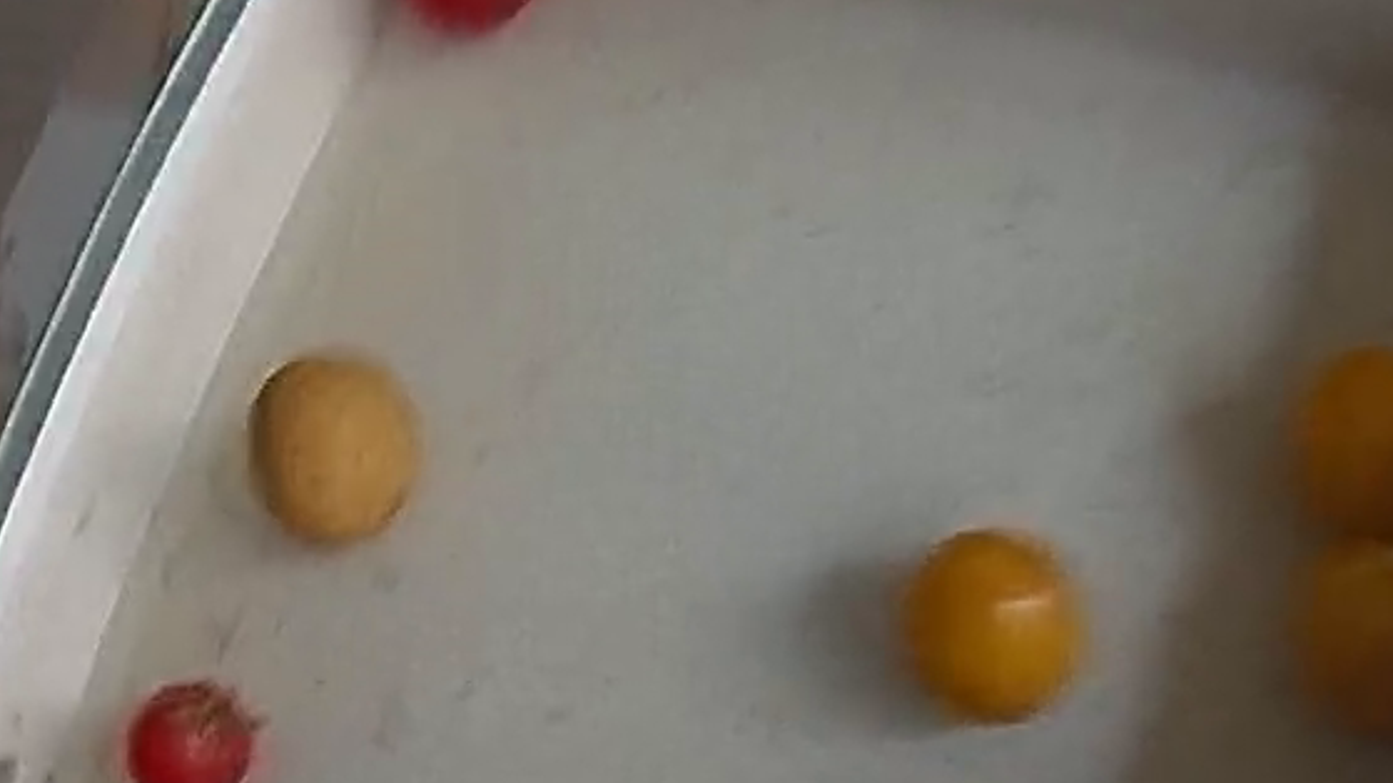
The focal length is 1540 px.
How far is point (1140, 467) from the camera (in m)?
0.182
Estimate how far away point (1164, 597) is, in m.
0.176
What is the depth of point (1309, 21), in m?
0.176
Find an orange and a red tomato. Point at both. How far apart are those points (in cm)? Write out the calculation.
Orange: at (1389, 437), depth ≈ 15.7 cm
Red tomato: at (198, 741), depth ≈ 20.1 cm
Difference in the image plane ≈ 15.7 cm
Depth difference = 20.1 - 15.7 = 4.4 cm
Distance = √(difference in the image plane² + depth difference²) = √(15.7² + 4.4²) = 16.3 cm
